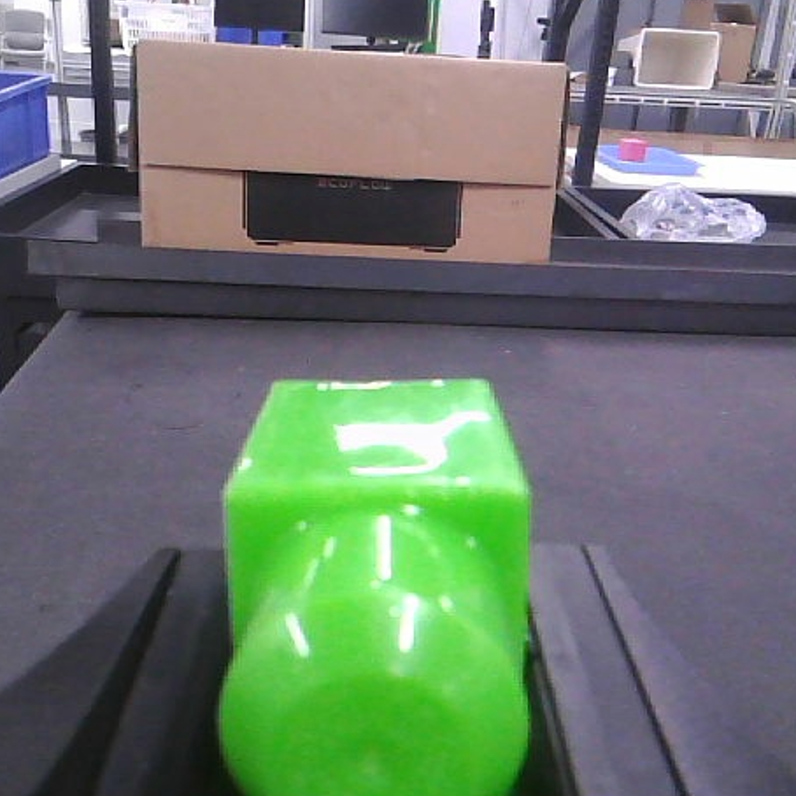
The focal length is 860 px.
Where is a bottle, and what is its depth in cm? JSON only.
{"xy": [379, 493], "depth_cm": 9.0}
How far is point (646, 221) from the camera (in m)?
1.713
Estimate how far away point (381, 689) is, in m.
0.076
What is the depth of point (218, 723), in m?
0.086
